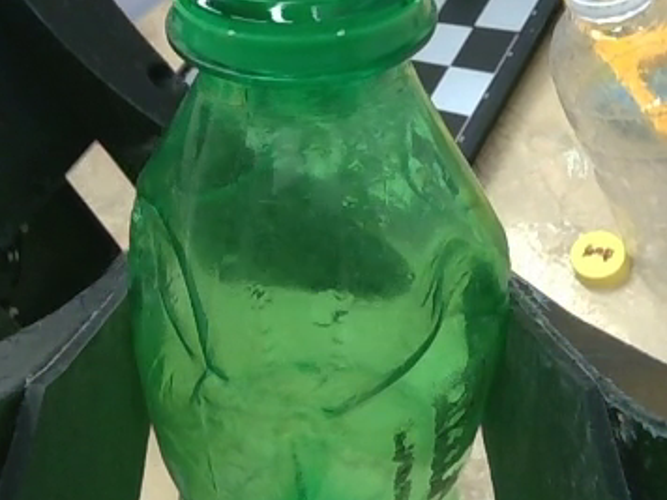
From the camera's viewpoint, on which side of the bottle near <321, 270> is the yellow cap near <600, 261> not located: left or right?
Left.
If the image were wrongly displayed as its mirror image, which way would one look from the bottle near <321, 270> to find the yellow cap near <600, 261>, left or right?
Left.
